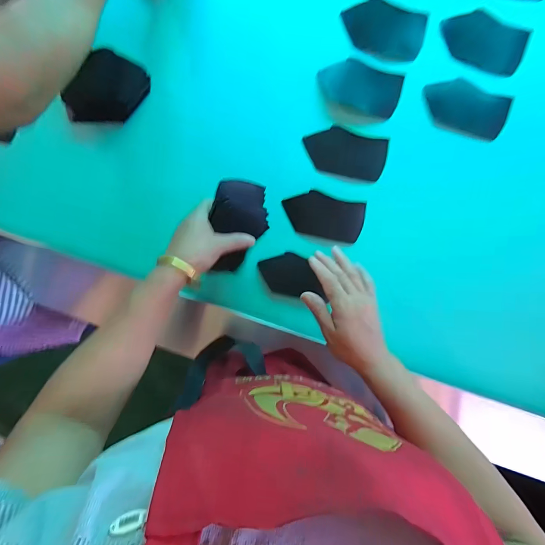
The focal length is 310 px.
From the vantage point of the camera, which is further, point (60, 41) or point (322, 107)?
point (322, 107)

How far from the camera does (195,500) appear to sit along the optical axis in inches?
6.30

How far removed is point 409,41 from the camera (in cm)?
48.5

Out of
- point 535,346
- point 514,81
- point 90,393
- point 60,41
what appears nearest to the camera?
point 90,393

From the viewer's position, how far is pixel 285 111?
51.4cm

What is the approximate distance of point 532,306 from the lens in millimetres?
569

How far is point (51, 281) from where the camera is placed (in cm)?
66.9

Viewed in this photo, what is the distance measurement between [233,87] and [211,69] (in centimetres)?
4.7

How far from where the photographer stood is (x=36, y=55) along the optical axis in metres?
0.32

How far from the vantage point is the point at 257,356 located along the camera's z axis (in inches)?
16.45

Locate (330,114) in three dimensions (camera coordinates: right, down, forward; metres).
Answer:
(0.091, -0.250, 0.496)

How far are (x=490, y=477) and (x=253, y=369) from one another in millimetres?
274

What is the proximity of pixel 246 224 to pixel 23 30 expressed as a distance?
29.1 cm

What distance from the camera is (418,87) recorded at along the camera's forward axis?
0.49m

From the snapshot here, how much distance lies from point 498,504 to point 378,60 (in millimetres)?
585

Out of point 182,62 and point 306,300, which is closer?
point 306,300

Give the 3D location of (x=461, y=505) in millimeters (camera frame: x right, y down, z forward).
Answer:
(115, 142, 192)

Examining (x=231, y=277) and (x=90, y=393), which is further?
(x=231, y=277)

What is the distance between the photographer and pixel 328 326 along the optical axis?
1.279ft

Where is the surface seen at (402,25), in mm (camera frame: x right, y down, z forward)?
(202, -382, 483)

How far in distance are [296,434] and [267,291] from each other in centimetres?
33.2

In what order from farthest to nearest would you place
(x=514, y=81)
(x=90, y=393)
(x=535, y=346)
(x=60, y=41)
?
1. (x=535, y=346)
2. (x=514, y=81)
3. (x=60, y=41)
4. (x=90, y=393)

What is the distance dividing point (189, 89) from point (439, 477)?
1.944ft
